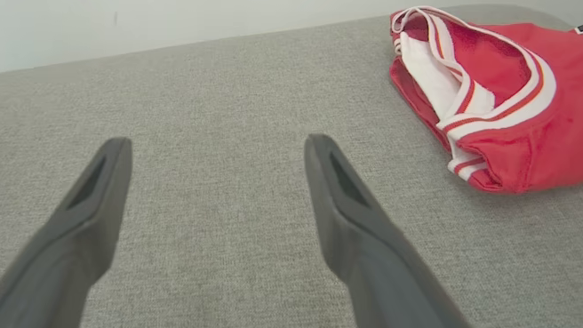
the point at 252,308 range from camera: 19.8 centimetres.
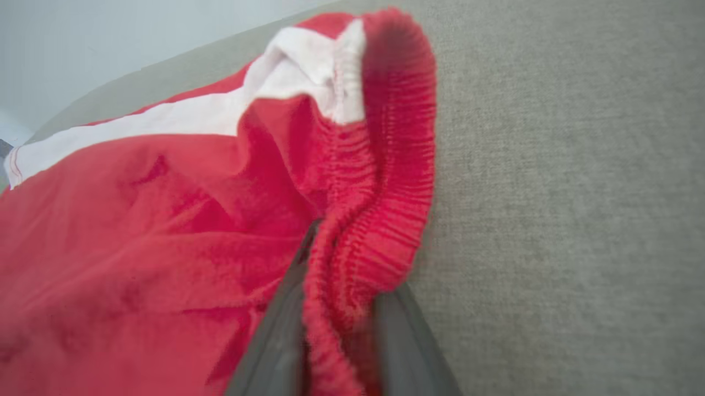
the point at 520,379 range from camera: 6.7 centimetres.
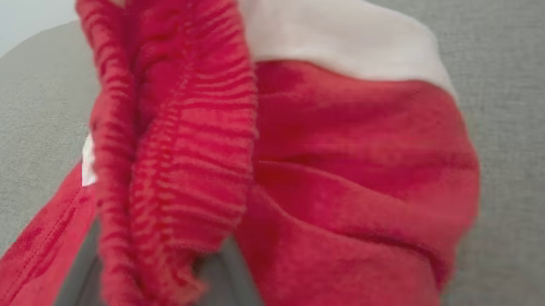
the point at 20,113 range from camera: 35.8 centimetres.
